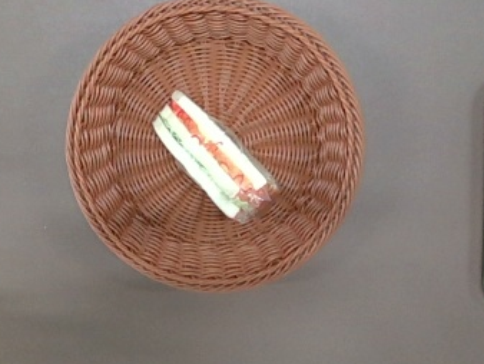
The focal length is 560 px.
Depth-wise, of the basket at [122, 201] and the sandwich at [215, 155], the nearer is the sandwich.
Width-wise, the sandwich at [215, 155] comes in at 2.0 inches.
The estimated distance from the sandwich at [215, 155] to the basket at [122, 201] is 5.6 inches.
